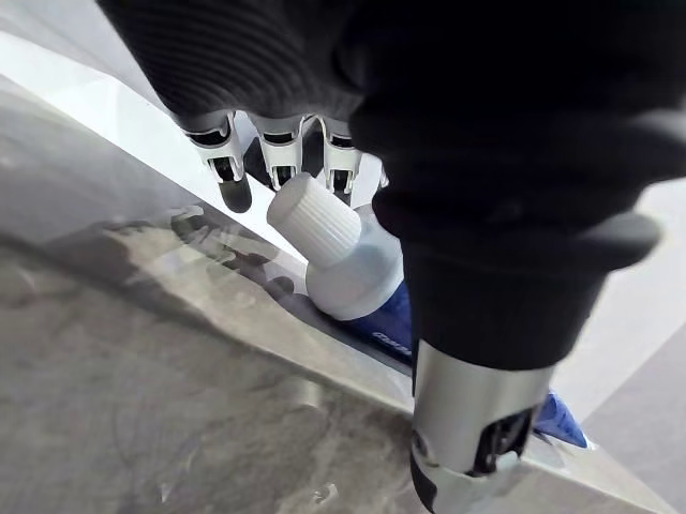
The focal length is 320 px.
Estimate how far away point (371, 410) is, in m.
0.080
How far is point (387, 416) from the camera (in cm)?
8.2
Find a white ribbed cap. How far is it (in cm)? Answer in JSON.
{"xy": [315, 222], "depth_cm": 11.2}
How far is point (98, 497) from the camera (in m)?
0.067
